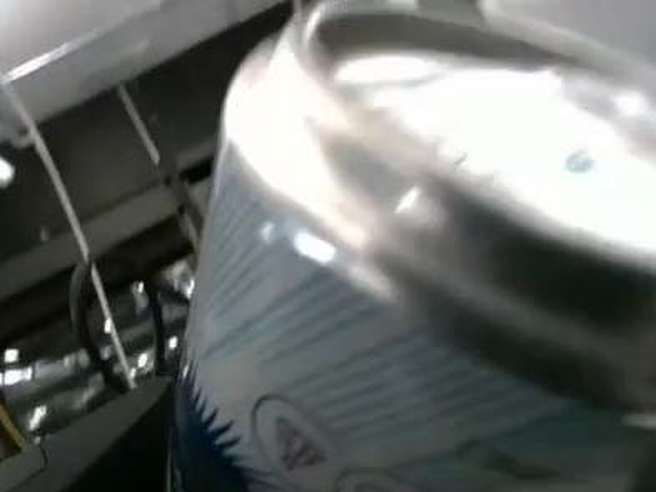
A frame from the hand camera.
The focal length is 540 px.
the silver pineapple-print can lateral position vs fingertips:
1.3 centimeters to the right
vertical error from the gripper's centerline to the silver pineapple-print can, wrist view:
3.0 centimeters up
